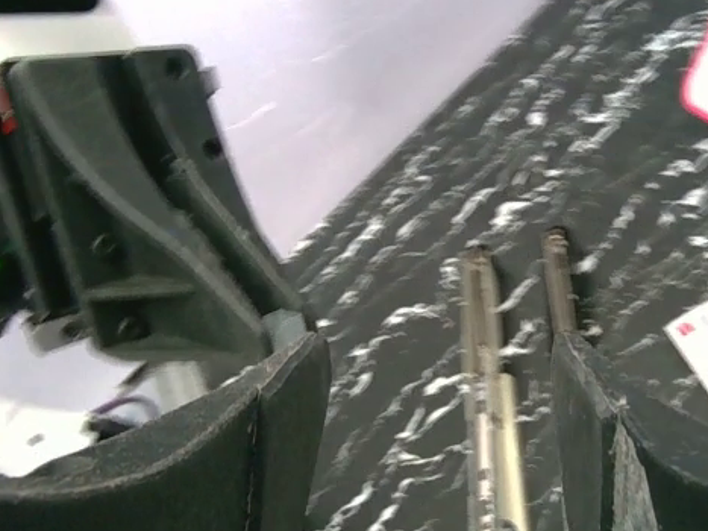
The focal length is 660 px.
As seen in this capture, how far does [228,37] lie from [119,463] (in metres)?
0.760

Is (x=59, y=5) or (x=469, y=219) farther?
(x=469, y=219)

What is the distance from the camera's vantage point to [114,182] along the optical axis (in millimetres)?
217

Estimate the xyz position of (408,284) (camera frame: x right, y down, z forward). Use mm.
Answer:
(57, 19, 674)

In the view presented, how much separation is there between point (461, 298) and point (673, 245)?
0.657 feet

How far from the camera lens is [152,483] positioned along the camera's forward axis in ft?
0.234

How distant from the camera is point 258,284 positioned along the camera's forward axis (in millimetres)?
209

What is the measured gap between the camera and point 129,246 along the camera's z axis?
0.234 metres

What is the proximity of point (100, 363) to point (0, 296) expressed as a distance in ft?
1.911

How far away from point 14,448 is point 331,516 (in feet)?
0.783

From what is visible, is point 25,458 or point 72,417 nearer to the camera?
point 25,458

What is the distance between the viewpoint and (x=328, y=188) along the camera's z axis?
88.8cm

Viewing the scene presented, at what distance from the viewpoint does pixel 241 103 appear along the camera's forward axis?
81.2 centimetres

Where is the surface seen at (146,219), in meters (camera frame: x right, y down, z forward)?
(-0.062, -0.014, 0.213)

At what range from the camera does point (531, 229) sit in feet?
1.997

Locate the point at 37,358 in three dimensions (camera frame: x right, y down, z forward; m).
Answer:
(-0.366, 0.110, 0.846)

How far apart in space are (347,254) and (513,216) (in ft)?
0.716

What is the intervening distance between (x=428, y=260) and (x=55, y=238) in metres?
0.465

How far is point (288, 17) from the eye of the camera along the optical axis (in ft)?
2.604

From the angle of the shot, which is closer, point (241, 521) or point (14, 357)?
point (241, 521)

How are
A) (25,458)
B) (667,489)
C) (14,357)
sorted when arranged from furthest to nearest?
(14,357)
(25,458)
(667,489)

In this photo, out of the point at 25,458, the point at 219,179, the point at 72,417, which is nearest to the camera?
the point at 219,179

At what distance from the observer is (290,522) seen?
0.388 ft
